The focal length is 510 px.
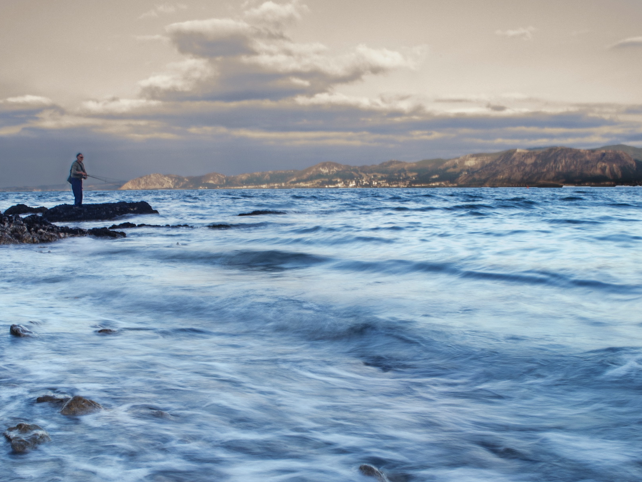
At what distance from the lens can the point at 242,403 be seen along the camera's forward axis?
338 cm

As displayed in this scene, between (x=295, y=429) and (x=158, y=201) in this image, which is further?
(x=158, y=201)

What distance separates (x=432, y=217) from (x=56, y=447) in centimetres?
2321

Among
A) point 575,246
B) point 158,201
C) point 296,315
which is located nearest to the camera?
point 296,315

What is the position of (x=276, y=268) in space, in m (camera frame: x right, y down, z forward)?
(-0.94, 0.58, 10.48)

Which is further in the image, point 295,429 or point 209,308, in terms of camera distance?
point 209,308

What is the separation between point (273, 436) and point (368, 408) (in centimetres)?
78

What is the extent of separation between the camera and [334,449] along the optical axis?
9.00 ft

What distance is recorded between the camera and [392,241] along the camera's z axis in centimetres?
1453

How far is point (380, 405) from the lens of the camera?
3478mm

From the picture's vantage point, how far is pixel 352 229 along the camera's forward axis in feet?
60.3

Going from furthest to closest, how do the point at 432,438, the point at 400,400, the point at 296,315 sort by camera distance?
the point at 296,315
the point at 400,400
the point at 432,438

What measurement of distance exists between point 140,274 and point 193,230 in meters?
9.85

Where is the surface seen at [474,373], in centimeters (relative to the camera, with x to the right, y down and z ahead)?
(124, 109, 430)

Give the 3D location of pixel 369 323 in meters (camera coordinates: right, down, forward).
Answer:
(0.53, 0.94, 5.81)

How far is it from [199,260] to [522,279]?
6.64m

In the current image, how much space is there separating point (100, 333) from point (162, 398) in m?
2.03

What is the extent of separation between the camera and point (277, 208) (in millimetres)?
33699

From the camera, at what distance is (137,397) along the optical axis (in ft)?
10.7

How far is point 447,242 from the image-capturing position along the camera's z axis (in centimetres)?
1409

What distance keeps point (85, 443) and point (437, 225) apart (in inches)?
715

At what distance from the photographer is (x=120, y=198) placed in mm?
75729

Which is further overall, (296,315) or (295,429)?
(296,315)
